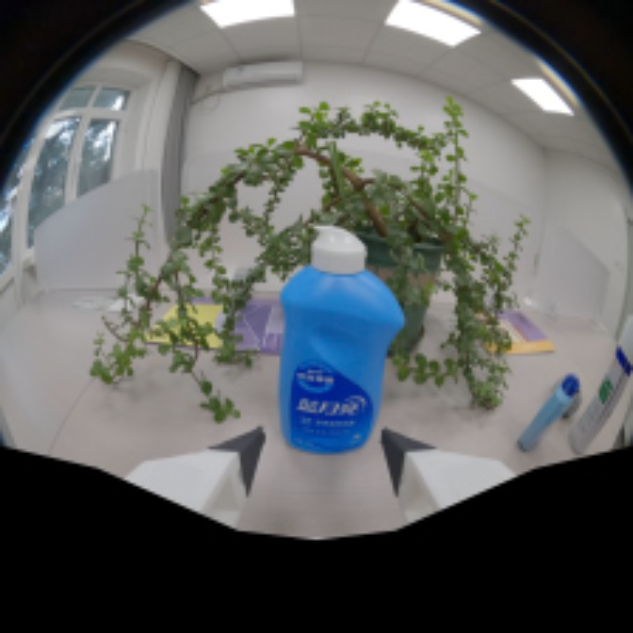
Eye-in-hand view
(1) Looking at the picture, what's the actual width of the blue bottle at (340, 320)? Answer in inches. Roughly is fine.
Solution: 3
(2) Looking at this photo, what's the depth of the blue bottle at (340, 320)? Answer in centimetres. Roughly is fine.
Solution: 14
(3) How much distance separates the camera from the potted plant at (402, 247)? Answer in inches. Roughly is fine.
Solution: 8
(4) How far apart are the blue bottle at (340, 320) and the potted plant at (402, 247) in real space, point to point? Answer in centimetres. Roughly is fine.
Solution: 11
